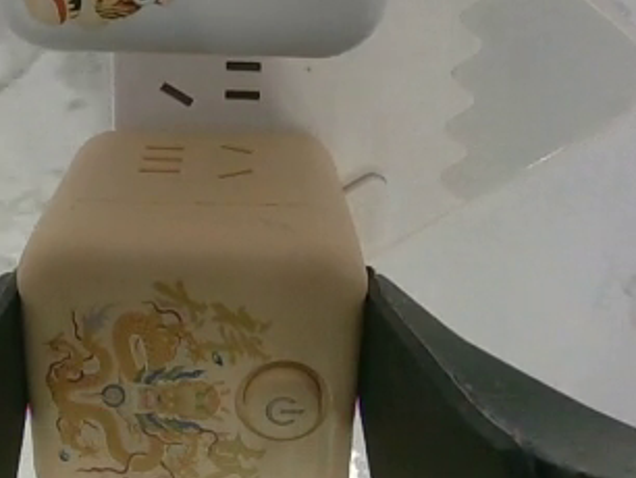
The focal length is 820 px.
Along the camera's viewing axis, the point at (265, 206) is 13.5 centimetres out.
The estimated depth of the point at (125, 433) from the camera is 13.0 centimetres.
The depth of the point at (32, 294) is 12.1 centimetres.
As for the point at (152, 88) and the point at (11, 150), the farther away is the point at (11, 150).
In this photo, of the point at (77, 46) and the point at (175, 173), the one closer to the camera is the point at (77, 46).
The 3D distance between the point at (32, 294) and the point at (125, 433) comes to 2.7 centimetres.
